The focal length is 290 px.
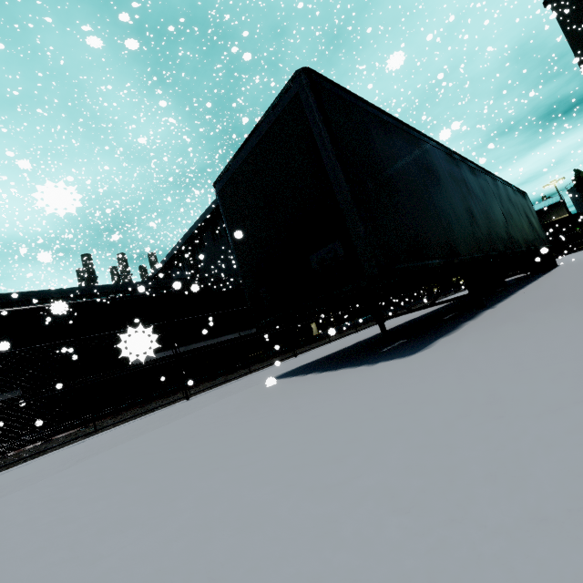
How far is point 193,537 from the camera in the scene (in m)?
1.03

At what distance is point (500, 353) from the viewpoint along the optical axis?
6.84 ft

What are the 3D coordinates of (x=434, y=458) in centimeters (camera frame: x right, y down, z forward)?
(52, 61, 106)

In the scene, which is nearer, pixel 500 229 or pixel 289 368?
pixel 500 229

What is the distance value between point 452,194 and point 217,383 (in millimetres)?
7497

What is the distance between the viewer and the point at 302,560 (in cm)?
77

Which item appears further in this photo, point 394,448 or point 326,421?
point 326,421

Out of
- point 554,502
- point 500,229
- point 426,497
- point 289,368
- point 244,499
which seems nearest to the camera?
point 554,502

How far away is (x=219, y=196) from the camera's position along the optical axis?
537 cm

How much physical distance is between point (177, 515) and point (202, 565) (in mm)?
430

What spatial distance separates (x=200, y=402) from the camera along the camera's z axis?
265 inches

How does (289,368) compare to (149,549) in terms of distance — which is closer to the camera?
(149,549)

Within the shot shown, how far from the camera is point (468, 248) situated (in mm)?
5500

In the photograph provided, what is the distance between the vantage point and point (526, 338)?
2.26 meters

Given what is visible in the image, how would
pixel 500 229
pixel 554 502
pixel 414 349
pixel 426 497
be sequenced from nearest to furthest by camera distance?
pixel 554 502
pixel 426 497
pixel 414 349
pixel 500 229

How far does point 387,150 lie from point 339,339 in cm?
914

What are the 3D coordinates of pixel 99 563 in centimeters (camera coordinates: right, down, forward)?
(-70, 100, 107)

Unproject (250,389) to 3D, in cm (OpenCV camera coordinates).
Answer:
(-64, 152, 452)

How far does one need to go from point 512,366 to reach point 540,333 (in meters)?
0.81

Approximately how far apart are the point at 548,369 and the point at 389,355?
2.06 meters

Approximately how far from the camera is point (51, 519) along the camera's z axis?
1.64 metres

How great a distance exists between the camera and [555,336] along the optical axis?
6.84ft

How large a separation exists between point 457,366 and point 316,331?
2947 centimetres
